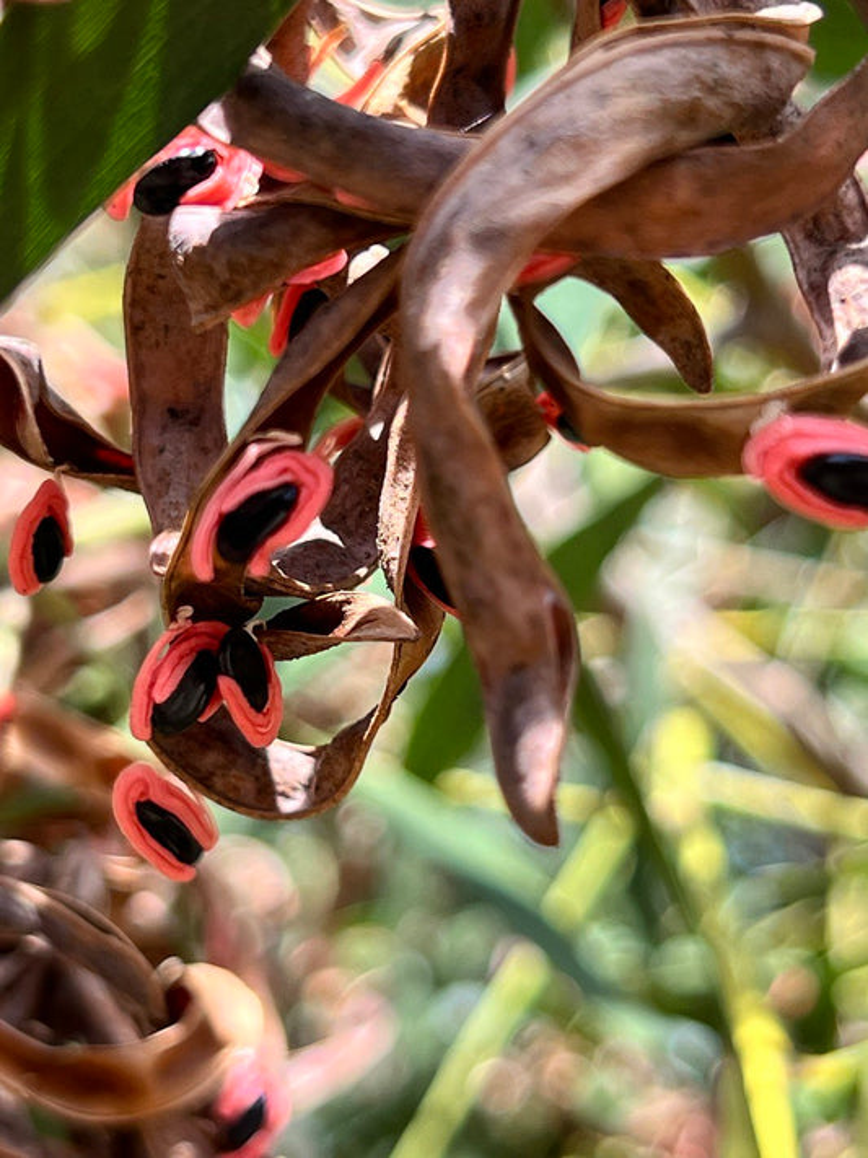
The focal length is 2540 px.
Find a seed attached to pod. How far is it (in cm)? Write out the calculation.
Pixel: (189, 176)
Edge pixels: (106, 204), (259, 162)
Span in the image = √((259 - 106)² + (204 - 162)²) = 159 px
Physical span ≈ 1.2 cm
Distance from the camera = focal length × physical span / span in the image = 2540 × 1.2 / 159 = 19.2 cm
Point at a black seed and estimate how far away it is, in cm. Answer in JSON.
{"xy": [173, 179], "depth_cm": 18.8}
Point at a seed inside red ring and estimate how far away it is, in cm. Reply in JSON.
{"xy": [168, 831], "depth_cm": 20.3}
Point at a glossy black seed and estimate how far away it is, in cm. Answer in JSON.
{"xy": [245, 666], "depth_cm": 18.3}
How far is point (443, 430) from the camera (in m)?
0.148
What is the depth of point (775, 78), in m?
0.164
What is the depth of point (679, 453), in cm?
16.1
